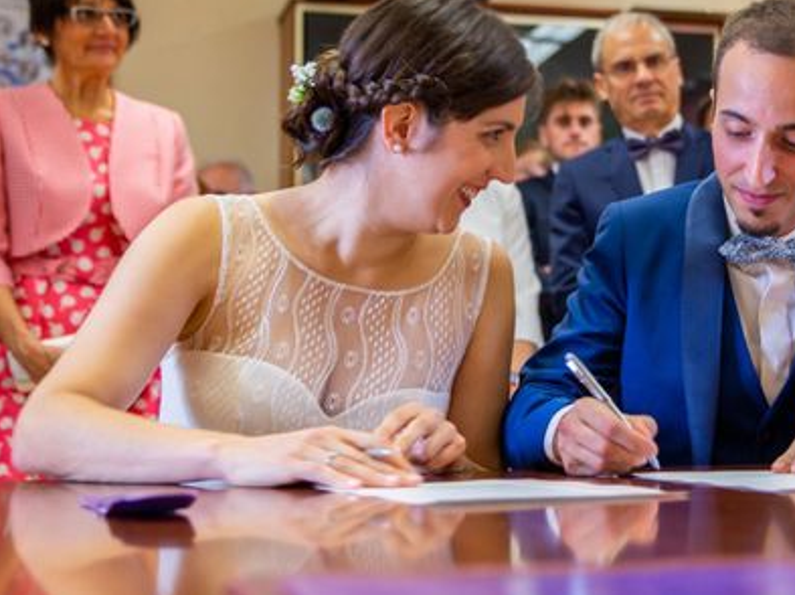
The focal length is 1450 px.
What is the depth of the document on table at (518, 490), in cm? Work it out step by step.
Edges: (358, 497), (660, 488)
Real span ≈ 25.6 cm
Span in pixels = √((660 - 358)² + (497 - 488)²) = 302 px
Depth = focal length × real span / span in pixels = 1450 × 25.6 / 302 = 122.9 cm
